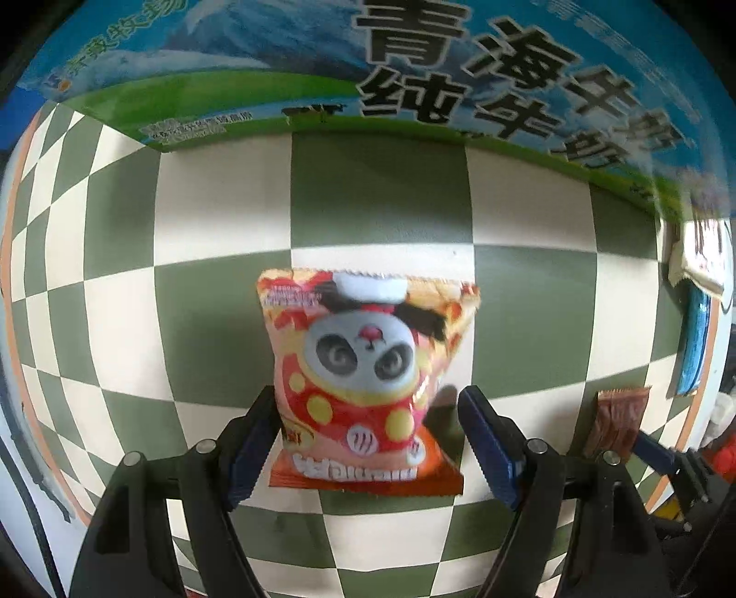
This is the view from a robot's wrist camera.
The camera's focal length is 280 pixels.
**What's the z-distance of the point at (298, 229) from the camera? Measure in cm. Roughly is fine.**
13cm

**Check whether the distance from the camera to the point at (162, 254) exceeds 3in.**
Yes

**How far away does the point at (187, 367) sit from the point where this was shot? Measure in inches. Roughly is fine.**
5in

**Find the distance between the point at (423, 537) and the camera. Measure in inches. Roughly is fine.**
6in

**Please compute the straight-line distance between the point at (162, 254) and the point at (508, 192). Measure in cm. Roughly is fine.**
20cm

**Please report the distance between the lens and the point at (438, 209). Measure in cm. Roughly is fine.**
13cm

